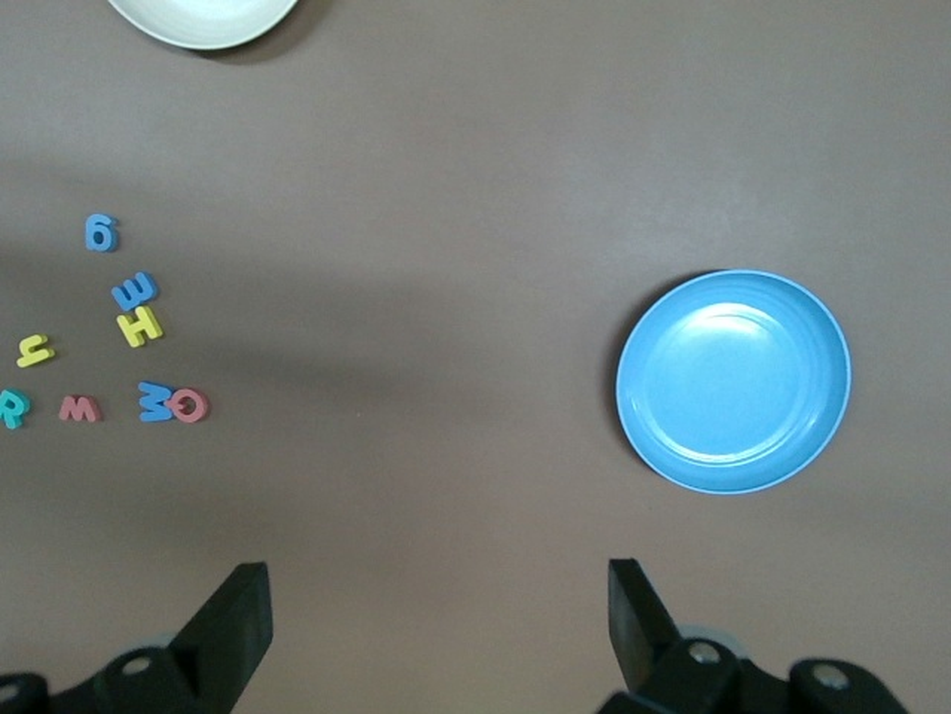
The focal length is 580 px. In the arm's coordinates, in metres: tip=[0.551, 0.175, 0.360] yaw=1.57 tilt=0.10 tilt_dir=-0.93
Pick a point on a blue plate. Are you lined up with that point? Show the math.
Blue plate: at (734, 371)
Going straight down, the gripper lands at: (494, 355)
Error right in the image ≈ 0.213 m
Error up in the image ≈ -0.013 m
Image right, in the arm's axes = (cos(yaw), sin(yaw)) = (cos(1.57), sin(1.57)) = (0.001, 1.000)
Image up, in the arm's axes = (-sin(yaw), cos(yaw)) = (-1.000, 0.001)
Move = error right * image right + error up * image up = 0.213 * (0.001, 1.000) + (-0.013) * (-1.000, 0.001) = (0.013, 0.213) m
Goal = tip + move = (0.551, 0.175) + (0.013, 0.213) = (0.564, 0.388) m
Length of the move = sqrt(0.013^2 + 0.213^2) = 0.213 m
Lined up (within 0.02 m)? 0.213 >= 0.02, so no
